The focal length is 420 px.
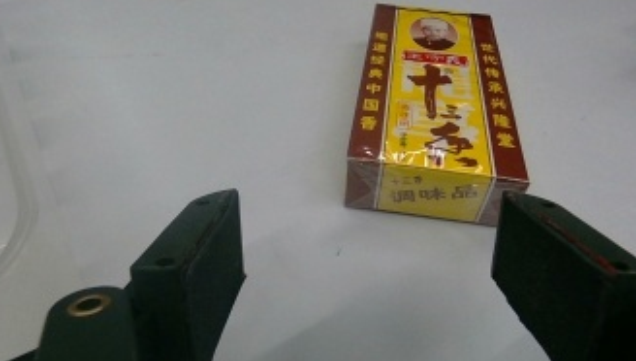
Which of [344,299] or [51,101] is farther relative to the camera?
[51,101]

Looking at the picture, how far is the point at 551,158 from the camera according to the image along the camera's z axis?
6.78 inches

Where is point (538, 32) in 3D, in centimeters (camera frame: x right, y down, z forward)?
(13.1, -8.8, 24.9)

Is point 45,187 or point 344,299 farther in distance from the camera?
point 45,187

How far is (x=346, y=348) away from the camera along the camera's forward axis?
0.116 metres

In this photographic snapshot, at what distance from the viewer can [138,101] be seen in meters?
0.194

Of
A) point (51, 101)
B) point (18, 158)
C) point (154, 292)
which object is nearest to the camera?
point (154, 292)

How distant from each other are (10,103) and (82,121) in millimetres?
38

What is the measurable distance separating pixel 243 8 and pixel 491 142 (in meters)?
0.185

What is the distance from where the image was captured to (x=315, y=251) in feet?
0.455

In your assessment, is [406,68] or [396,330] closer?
[396,330]

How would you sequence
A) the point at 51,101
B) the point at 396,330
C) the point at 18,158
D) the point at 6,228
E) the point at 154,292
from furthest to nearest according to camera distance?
the point at 51,101
the point at 18,158
the point at 6,228
the point at 396,330
the point at 154,292

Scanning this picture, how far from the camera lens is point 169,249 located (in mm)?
71

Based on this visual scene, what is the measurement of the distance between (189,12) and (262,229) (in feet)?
0.568

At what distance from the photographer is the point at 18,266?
133 mm

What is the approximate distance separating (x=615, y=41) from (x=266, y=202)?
0.232 metres

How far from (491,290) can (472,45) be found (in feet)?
0.369

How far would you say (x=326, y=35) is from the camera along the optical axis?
0.788ft

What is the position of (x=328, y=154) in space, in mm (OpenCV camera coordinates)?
(4, -10, 171)

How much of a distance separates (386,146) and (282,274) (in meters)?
0.054

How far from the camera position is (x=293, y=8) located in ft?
0.866

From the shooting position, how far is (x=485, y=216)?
5.63 inches

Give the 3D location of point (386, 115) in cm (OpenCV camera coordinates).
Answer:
(2.5, -2.3, 15.1)
